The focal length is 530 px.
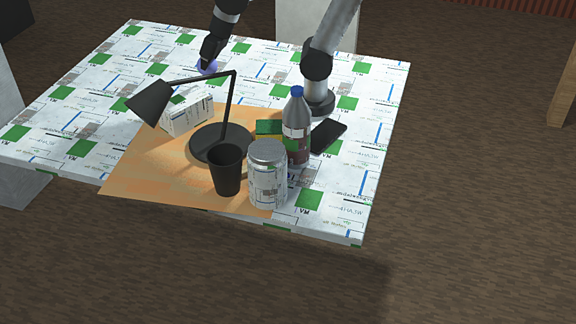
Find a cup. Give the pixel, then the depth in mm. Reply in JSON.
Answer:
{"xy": [225, 175], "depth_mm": 1163}

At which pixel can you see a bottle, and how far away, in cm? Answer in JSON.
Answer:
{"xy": [297, 129], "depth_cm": 121.1}

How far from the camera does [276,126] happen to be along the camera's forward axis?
1.371 m

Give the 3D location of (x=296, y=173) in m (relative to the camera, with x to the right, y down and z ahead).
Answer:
(0.019, 0.027, 1.283)

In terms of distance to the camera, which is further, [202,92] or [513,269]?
[513,269]

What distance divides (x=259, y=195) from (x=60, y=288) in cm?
120.0

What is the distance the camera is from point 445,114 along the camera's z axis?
280.2 centimetres

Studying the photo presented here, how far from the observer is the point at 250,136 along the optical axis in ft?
4.463

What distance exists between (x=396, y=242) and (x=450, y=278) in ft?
0.827

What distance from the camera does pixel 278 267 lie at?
2053mm

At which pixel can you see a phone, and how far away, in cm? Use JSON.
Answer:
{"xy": [325, 135], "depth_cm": 138.1}

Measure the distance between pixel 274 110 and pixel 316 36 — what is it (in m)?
0.248

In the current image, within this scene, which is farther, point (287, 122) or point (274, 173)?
point (287, 122)

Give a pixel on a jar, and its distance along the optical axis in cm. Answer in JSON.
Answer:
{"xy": [267, 173], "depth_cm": 111.0}

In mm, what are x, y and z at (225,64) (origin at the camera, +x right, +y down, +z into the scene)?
(-194, -304, 1660)

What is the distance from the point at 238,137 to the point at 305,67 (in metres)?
0.248

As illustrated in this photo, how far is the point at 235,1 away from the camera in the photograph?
1.294 metres

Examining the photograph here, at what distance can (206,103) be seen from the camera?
4.619 feet

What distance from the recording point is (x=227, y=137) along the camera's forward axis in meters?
1.358

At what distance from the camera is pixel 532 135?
8.755ft

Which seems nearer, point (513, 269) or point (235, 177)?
point (235, 177)
